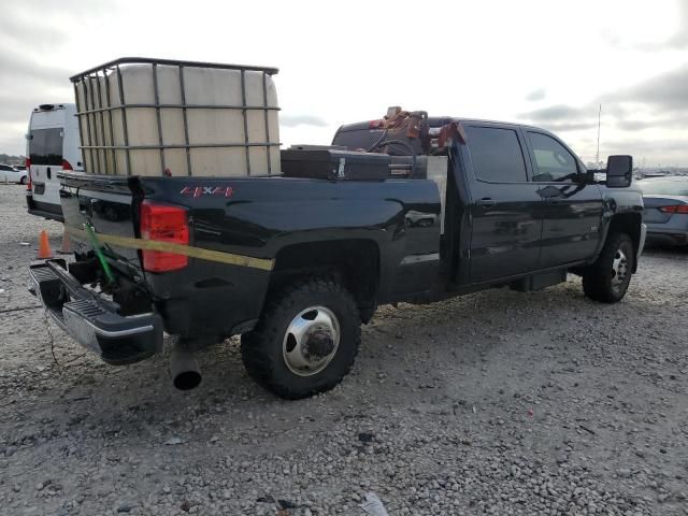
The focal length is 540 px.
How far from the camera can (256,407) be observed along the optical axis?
11.2 feet

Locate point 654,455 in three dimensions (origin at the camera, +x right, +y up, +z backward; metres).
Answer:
(1.73, -1.10, -3.01)

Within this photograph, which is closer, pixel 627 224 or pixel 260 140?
pixel 260 140

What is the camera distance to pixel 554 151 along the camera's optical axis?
5.37 m

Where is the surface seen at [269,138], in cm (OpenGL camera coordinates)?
(-46, 74, -334)

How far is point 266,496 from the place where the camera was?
2.57 meters

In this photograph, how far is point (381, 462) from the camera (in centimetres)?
286

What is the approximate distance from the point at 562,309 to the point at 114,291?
4603mm

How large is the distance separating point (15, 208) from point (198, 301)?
1688 cm

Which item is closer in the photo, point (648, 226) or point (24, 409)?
point (24, 409)

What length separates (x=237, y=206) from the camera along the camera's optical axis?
2.91 meters

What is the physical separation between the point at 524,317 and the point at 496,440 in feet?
8.76

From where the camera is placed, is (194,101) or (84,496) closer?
(84,496)

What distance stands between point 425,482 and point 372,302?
4.42 ft

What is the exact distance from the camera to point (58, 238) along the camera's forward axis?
10.1 m

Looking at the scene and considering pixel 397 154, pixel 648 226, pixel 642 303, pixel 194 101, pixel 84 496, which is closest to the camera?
pixel 84 496

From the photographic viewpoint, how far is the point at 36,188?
9.45 meters

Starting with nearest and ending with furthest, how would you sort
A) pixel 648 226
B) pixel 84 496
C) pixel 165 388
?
1. pixel 84 496
2. pixel 165 388
3. pixel 648 226

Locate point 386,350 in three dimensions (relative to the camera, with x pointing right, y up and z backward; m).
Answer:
(0.35, -0.77, -4.50)

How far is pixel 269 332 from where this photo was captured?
10.6 ft

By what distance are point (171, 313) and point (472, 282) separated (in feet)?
8.28

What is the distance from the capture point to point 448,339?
15.9 ft

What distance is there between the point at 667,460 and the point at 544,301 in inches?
131
